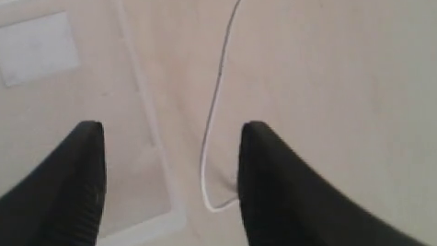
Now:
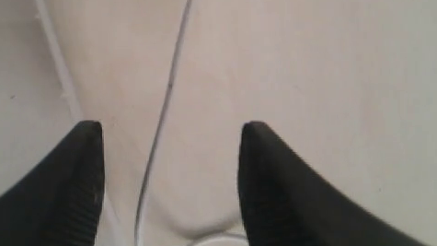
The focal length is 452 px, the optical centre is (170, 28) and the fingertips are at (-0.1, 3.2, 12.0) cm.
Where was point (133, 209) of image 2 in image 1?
[196, 165]
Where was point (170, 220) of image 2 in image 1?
[222, 176]
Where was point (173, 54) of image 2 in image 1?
[220, 57]
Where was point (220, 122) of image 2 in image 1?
[258, 107]
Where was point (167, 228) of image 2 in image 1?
[220, 181]
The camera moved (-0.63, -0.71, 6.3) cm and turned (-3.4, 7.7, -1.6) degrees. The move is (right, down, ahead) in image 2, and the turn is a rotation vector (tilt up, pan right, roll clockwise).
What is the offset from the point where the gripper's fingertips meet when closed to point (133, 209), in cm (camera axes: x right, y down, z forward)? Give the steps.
In image 1: (196, 165)
Lens distortion: small
With the camera's turn undone = (196, 165) rotated by (3.4, -7.7, 1.6) degrees = (132, 136)
Disparity in y = 136 - 209 = -73 px
Pixels from centre = 136 - 28 = 108 px
Depth = (focal length · move down - pixels from centre · move ahead) / disparity = (452 · (-0.71) - 108 · 6.3) / (-73) = (-320.92 - 680.4) / (-73) = -1001.32 / (-73) = 13.7 cm
Right of the camera = (x - centre x) · depth / focal length = (133 - 170) · 13.7 / 452 = -1.1 cm
Down from the camera = (y - centre y) · depth / focal length = (209 - 28) · 13.7 / 452 = 5.5 cm
Offset = (right, down, depth) - fingertips = (-1.1, 5.5, 13.7) - (-0.1, 3.2, 12.0) = (-1.0, 2.3, 1.7) cm
Between the fingers? no
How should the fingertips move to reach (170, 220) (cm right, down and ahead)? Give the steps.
In image 1: (222, 176)
Lens distortion: small
With the camera's turn undone = (222, 176) rotated by (3.4, -7.7, 1.6) degrees = (157, 147)
Disparity in y = 147 - 220 = -73 px
Pixels from centre = 147 - 28 = 119 px
Depth = (focal length · move down - pixels from centre · move ahead) / disparity = (452 · (-0.71) - 119 · 6.3) / (-73) = (-320.92 - 749.7) / (-73) = -1070.62 / (-73) = 14.7 cm
Right of the camera = (x - centre x) · depth / focal length = (170 - 170) · 14.7 / 452 = 0.0 cm
Down from the camera = (y - centre y) · depth / focal length = (220 - 28) · 14.7 / 452 = 6.2 cm
Offset = (right, down, depth) - fingertips = (0.0, 6.2, 14.7) - (-0.1, 3.2, 12.0) = (0.1, 3.0, 2.7) cm
Between the fingers? no
